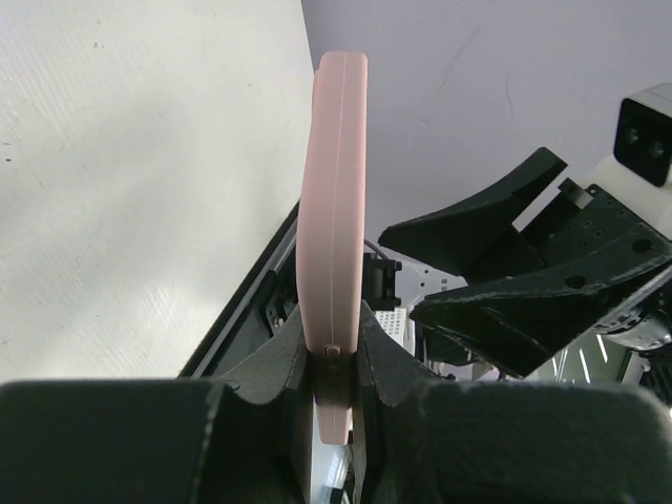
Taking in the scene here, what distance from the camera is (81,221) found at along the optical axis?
27.1cm

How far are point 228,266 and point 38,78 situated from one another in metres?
0.241

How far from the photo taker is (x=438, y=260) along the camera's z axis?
279 mm

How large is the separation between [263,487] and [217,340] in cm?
39.5

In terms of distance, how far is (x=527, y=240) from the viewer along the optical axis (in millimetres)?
268

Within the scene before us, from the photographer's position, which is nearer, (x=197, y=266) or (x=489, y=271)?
(x=489, y=271)

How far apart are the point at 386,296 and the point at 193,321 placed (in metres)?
0.242

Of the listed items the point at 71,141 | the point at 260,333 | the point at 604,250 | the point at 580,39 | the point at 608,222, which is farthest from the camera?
the point at 580,39

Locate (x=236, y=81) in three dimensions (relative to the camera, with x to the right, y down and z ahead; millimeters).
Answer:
(-111, -194, 448)

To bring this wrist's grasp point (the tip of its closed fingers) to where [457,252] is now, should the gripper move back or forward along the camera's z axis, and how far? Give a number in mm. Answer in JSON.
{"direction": "forward", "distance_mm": 130}

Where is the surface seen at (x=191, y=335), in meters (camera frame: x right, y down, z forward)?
(-0.139, 0.073, 0.388)

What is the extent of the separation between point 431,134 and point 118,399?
75.8 cm

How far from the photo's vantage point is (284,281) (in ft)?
1.845

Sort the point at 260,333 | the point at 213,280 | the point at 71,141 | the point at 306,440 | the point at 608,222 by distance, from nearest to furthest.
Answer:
the point at 306,440 < the point at 608,222 < the point at 71,141 < the point at 213,280 < the point at 260,333

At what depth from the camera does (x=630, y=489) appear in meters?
0.029

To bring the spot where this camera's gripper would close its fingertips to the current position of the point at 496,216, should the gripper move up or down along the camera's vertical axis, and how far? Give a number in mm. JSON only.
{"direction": "up", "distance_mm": 44}

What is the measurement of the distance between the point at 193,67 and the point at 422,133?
18.04 inches

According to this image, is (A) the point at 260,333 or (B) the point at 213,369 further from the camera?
(A) the point at 260,333

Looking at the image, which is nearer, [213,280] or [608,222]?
[608,222]

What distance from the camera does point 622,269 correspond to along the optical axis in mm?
192

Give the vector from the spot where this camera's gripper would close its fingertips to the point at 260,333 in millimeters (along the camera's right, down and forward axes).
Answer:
(-95, 76, 364)

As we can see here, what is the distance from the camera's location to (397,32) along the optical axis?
25.24 inches

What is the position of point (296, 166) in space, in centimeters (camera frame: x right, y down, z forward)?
(-6.2, -13.7, 61.4)

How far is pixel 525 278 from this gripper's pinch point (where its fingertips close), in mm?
114

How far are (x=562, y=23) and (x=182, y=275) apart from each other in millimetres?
617

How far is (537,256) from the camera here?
0.834 ft

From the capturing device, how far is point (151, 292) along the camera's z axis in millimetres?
336
